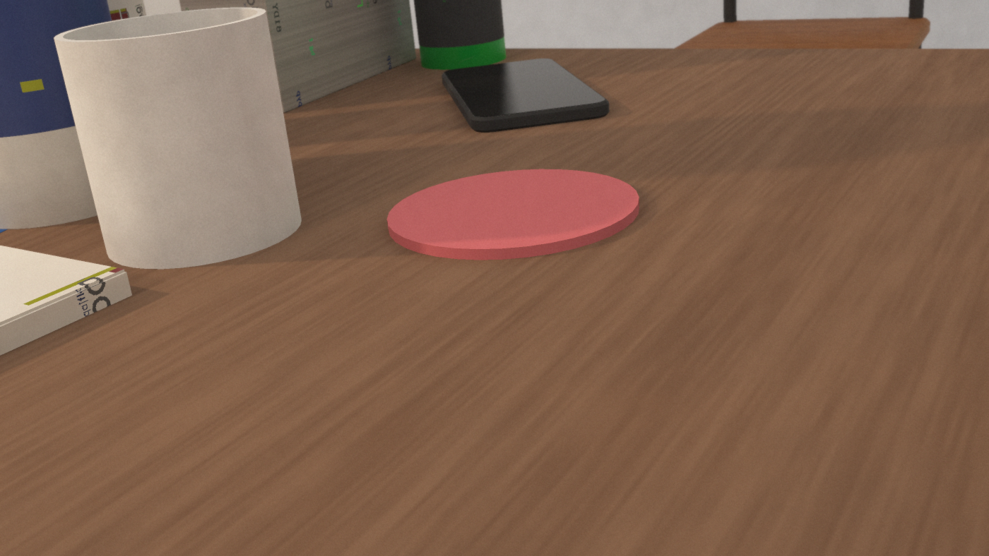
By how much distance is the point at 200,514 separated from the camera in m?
0.225

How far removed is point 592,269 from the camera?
1.110ft

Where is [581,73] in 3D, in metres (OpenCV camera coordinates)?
(0.055, -0.129, 0.651)

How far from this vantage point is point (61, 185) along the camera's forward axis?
17.30 inches

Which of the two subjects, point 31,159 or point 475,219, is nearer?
point 475,219

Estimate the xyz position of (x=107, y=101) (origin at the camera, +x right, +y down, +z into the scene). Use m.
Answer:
(-0.134, -0.061, 0.357)

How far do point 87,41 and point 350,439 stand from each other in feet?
0.618

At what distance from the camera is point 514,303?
318 mm

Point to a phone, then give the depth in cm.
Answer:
(521, 95), 56.5 cm

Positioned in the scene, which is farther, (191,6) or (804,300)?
(191,6)

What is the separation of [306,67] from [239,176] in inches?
10.94

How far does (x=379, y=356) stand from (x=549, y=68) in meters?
0.380

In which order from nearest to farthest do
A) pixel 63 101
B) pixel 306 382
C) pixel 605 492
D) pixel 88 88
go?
pixel 605 492, pixel 306 382, pixel 88 88, pixel 63 101

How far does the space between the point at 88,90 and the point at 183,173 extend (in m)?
0.042

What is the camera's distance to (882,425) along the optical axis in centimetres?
23.3

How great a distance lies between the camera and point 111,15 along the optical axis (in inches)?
20.43

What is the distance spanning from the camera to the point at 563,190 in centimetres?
40.8

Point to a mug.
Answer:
(182, 135)

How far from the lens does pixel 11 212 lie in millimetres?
440
